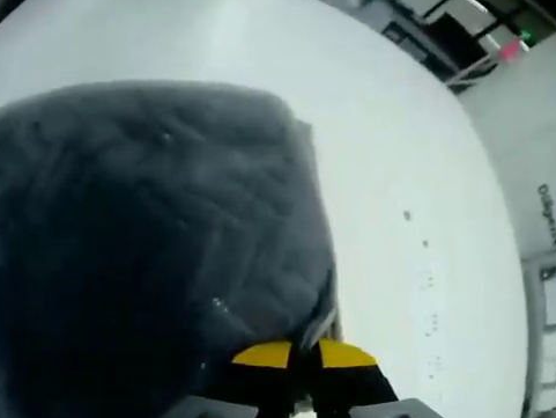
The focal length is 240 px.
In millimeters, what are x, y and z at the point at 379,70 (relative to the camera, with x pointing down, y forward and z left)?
(-228, 325, -157)

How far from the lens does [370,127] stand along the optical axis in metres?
0.233

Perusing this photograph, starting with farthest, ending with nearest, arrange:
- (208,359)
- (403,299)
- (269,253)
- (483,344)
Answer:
(483,344) → (403,299) → (269,253) → (208,359)

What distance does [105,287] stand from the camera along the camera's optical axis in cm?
9.1

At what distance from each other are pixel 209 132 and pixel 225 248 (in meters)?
0.070

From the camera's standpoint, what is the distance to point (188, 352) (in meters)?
0.094

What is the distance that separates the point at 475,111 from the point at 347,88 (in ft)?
7.828

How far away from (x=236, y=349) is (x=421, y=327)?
0.161m

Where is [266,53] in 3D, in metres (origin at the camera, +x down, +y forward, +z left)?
(-0.155, 0.209, 0.014)

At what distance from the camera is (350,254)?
0.160 meters

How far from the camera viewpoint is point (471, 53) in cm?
151.0

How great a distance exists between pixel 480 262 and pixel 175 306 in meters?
0.384

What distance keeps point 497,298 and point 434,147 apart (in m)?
0.282

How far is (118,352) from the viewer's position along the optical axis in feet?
0.272

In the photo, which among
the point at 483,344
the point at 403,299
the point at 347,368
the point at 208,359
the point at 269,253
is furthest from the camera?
the point at 483,344

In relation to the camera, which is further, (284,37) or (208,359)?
(284,37)

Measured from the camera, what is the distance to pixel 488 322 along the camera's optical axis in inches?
9.11

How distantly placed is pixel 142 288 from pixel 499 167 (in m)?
2.570

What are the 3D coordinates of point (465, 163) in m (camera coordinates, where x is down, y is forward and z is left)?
(-0.096, 0.367, -0.357)

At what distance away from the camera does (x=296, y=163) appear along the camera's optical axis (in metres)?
0.158

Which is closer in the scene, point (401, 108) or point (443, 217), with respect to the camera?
point (443, 217)

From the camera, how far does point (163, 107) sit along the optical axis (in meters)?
0.131
